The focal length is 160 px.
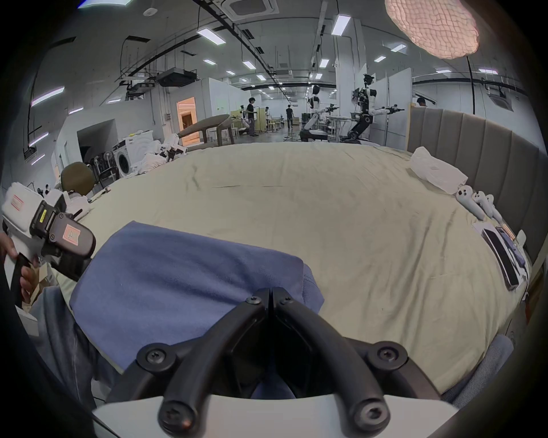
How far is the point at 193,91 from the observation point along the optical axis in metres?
5.072

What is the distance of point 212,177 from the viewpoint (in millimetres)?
426

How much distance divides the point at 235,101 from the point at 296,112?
2933mm

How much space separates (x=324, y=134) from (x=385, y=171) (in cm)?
370.2

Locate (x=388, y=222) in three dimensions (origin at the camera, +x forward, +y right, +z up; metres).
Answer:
(0.220, 0.184, -0.006)

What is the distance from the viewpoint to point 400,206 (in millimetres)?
261

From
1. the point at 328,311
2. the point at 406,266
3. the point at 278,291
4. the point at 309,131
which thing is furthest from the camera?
the point at 309,131

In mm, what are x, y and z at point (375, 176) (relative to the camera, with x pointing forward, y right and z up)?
(397, 290, 124)

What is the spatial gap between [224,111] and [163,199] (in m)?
7.788

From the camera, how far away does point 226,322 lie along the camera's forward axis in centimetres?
6.3

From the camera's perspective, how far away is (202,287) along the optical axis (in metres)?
0.131

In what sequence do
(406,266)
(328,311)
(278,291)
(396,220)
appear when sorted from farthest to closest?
(396,220) > (406,266) > (328,311) > (278,291)

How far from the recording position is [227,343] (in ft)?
0.168

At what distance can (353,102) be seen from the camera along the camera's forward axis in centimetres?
420.4

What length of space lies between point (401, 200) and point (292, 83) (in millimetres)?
7942

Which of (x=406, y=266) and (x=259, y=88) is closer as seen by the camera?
(x=406, y=266)

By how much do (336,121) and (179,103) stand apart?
271.84 inches

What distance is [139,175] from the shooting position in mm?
672

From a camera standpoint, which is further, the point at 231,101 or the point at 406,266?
the point at 231,101

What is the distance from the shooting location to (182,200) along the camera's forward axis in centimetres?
31.8

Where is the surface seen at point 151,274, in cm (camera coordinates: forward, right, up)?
(13.7, -13.3, -6.0)

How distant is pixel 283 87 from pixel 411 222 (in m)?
7.980

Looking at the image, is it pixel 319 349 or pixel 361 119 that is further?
pixel 361 119
